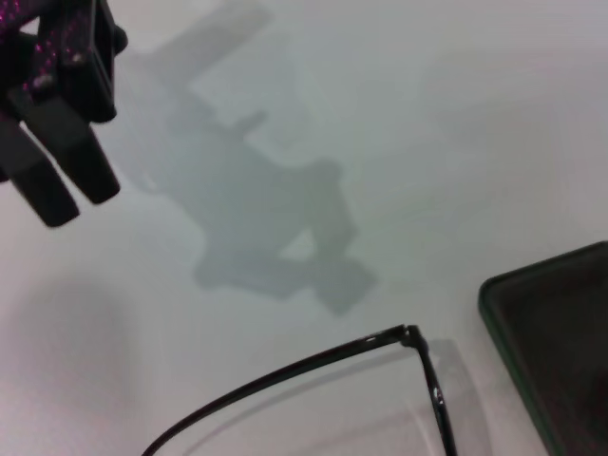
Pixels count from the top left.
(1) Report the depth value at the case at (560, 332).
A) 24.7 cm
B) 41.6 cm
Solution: A)
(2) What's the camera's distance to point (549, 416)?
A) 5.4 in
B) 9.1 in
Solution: B)
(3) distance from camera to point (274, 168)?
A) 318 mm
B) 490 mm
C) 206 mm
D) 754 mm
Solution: A)
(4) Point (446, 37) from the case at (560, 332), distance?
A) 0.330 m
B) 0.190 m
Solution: B)
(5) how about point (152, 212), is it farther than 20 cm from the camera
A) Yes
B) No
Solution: A)
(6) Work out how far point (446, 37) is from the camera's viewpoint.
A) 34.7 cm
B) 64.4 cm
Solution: A)
